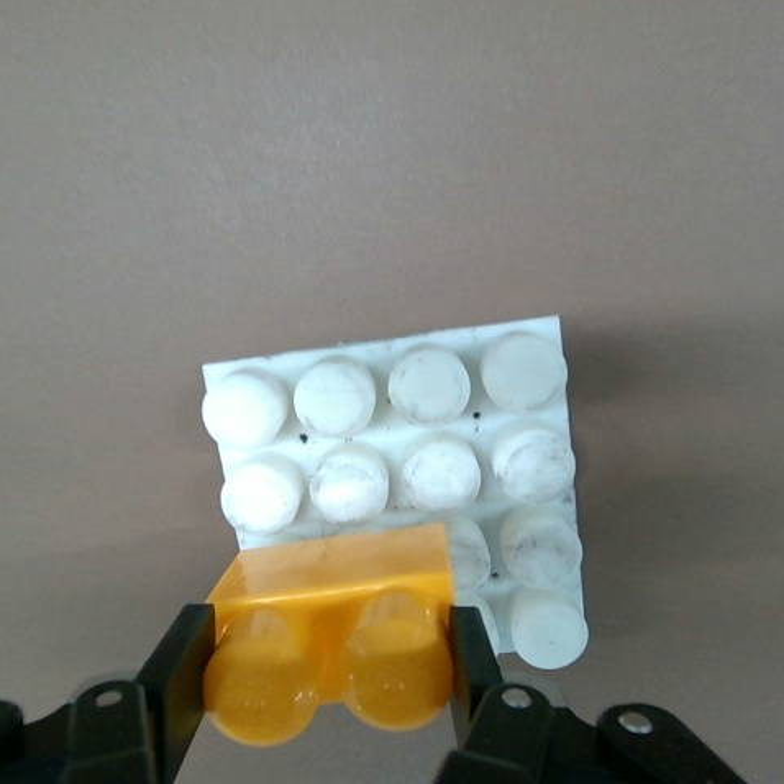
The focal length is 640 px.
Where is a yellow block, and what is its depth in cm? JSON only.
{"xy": [327, 619], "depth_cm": 16.1}
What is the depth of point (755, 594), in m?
0.241
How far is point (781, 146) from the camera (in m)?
0.207
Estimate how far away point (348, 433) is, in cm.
21.5
